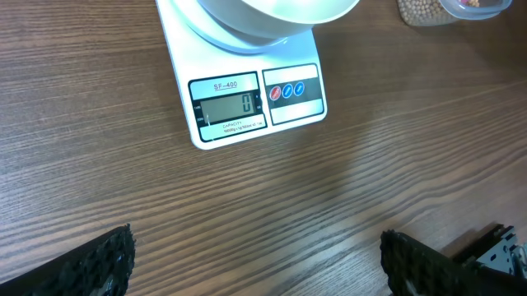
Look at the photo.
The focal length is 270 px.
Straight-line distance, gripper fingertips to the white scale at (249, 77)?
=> 187 mm
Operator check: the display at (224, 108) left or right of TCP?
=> left
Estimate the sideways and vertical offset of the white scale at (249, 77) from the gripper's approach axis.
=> left 13 mm and up 22 mm
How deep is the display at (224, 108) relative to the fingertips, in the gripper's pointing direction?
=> 163 mm
